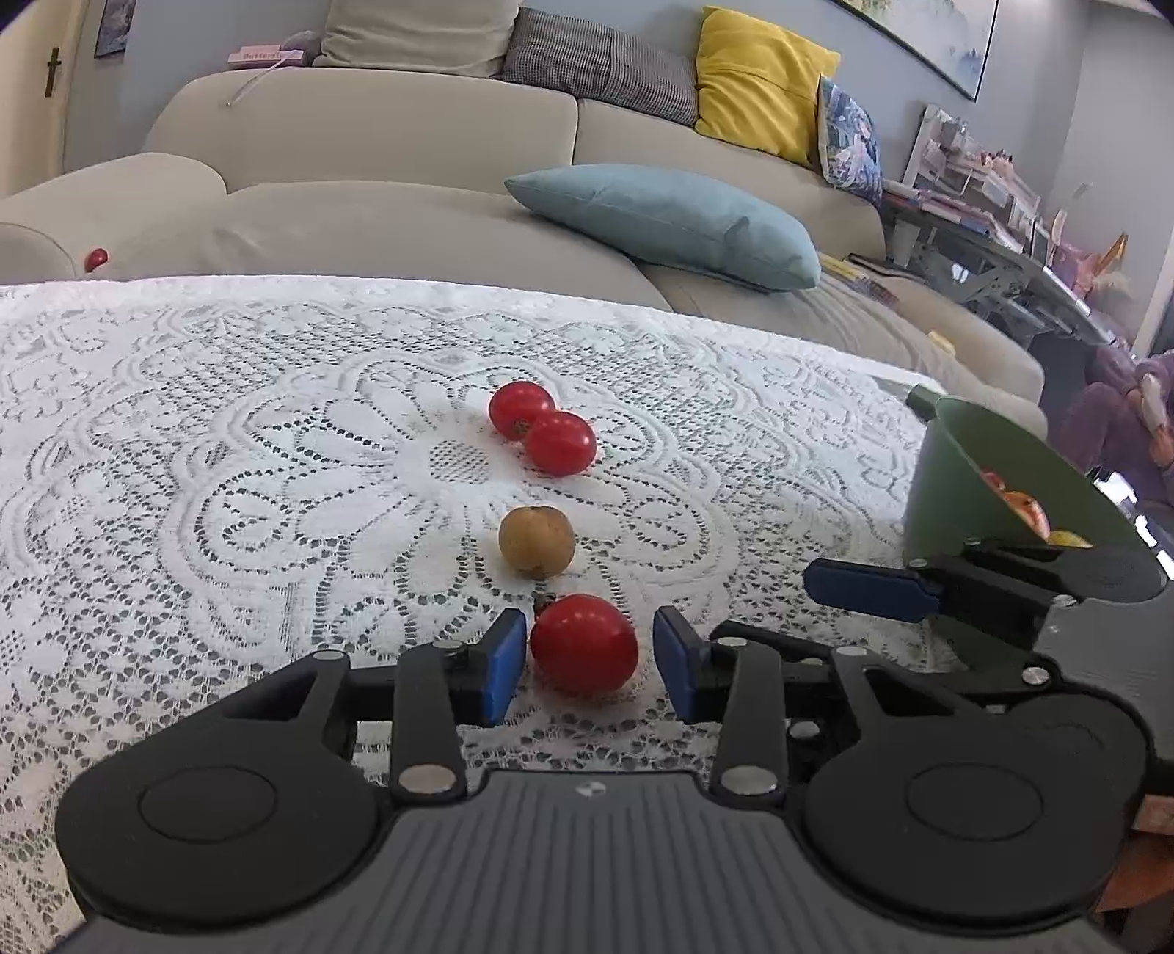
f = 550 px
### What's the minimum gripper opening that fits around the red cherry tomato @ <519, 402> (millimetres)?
Approximately 29 millimetres.

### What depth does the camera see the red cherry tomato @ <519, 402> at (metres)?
Approximately 0.255 metres.

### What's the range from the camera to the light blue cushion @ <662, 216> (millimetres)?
Approximately 664 millimetres.

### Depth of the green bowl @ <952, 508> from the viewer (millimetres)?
Approximately 194 millimetres.

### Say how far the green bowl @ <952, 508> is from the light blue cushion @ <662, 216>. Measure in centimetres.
Approximately 60.2 centimetres.

